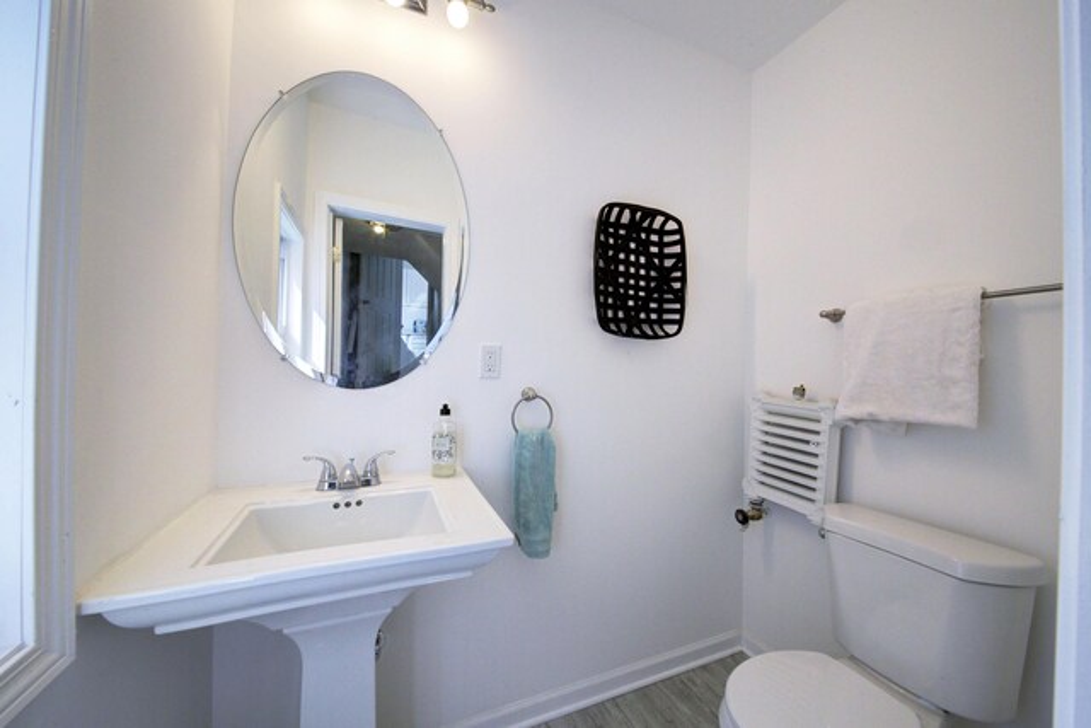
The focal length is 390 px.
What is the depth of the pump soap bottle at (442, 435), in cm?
114.6
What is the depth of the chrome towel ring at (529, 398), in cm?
129.2
